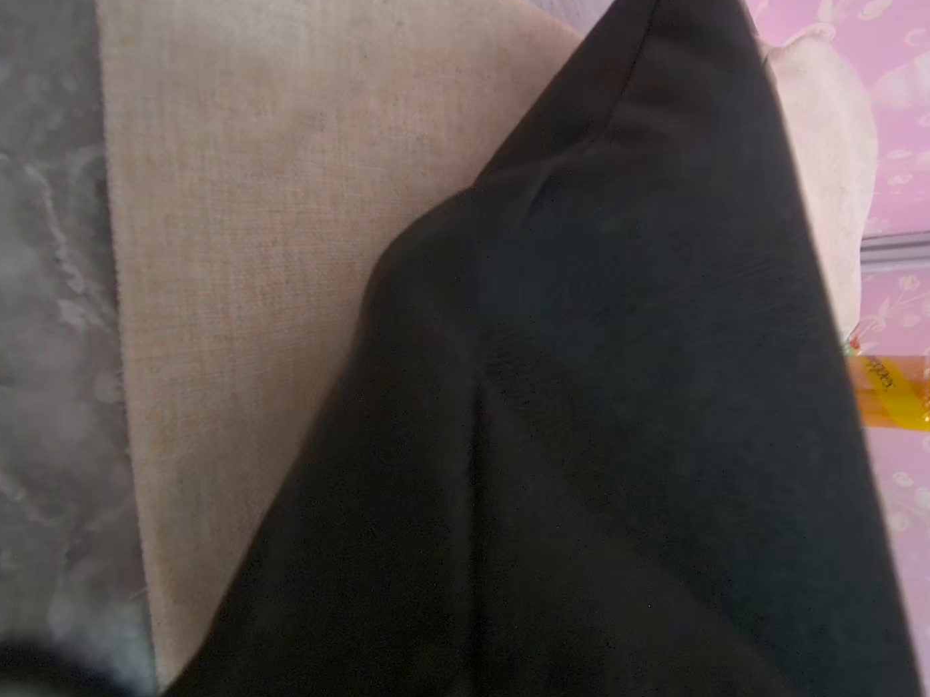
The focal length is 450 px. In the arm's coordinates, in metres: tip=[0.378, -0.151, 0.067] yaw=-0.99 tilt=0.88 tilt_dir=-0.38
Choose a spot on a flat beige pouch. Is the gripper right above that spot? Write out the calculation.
Flat beige pouch: at (245, 239)
Spot straight below the gripper: (368, 537)
Error right in the image ~ -0.032 m
Error up in the image ~ 0.077 m
Image right, in the arm's axes = (cos(yaw), sin(yaw)) = (cos(-0.99), sin(-0.99)) = (0.549, -0.836)
Image up, in the arm's axes = (-sin(yaw), cos(yaw)) = (0.836, 0.549)
Move = error right * image right + error up * image up = -0.032 * (0.549, -0.836) + 0.077 * (0.836, 0.549) = (0.047, 0.069) m
New position = tip + move = (0.378, -0.151) + (0.047, 0.069) = (0.425, -0.082) m
Distance to move = sqrt(0.047**2 + 0.069**2) = 0.083 m
Lined up (within 0.02 m)? 0.083 >= 0.02, so no
